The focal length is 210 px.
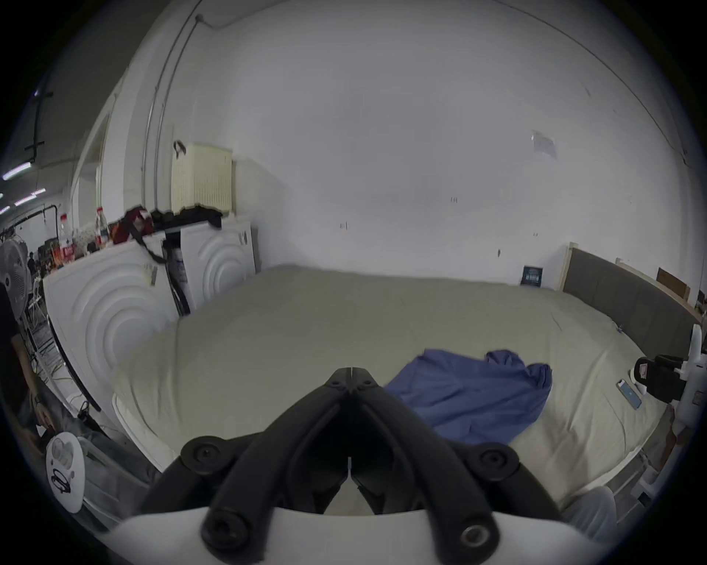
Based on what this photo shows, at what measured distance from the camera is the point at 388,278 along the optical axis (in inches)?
43.28

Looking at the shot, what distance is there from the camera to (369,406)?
7.5cm

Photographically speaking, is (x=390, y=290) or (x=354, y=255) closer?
(x=390, y=290)

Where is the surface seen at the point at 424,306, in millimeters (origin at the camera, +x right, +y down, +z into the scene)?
(275, 91, 786)

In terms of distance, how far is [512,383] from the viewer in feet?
1.25

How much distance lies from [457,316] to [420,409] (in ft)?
1.48

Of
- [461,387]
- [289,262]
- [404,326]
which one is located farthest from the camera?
[289,262]

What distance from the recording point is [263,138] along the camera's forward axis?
109.7 cm

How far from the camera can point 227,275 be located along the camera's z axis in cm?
101.1

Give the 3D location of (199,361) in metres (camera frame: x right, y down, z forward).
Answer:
(-0.418, 0.212, 0.438)

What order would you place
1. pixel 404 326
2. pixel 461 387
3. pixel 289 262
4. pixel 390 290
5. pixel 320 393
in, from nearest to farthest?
pixel 320 393
pixel 461 387
pixel 404 326
pixel 390 290
pixel 289 262

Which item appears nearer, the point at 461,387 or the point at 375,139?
the point at 461,387

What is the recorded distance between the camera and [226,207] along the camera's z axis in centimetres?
115.8

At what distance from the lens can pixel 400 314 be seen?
731mm

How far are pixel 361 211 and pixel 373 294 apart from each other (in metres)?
0.54

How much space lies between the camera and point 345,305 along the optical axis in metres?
0.78

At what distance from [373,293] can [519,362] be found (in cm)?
62.2

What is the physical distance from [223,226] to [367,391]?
3.777ft

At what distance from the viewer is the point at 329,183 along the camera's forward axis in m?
1.14

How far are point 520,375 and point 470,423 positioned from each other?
22.2 cm

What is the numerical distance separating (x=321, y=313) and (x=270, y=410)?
0.41 m

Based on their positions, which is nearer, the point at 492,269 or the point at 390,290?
the point at 390,290

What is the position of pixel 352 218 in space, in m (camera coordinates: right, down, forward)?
(-0.012, -0.383, 1.189)
